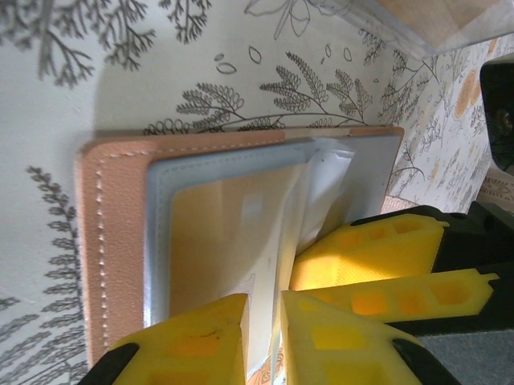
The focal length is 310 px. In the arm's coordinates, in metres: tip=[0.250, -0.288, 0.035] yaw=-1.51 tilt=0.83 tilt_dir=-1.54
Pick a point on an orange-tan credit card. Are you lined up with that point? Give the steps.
Orange-tan credit card: at (217, 224)
Where the gripper would land if it went straight down: (228, 281)
Gap right in the image ≈ -0.003 m
Gap up in the image ≈ 0.023 m
Image right, in the arm's axes = (cos(yaw), sin(yaw)) = (cos(-1.51), sin(-1.51)) = (0.061, -0.998)
Image up, in the arm's axes = (-sin(yaw), cos(yaw)) = (0.998, 0.061)
Move = gap right × image right + gap up × image up = -0.003 × (0.061, -0.998) + 0.023 × (0.998, 0.061) = (0.023, 0.004) m
Goal = tip + move = (0.250, -0.288) + (0.023, 0.004) = (0.273, -0.284) m
Length of the move = √(0.023² + 0.004²) = 0.023 m
Lined up (within 0.02 m)? 0.023 ≥ 0.02, so no
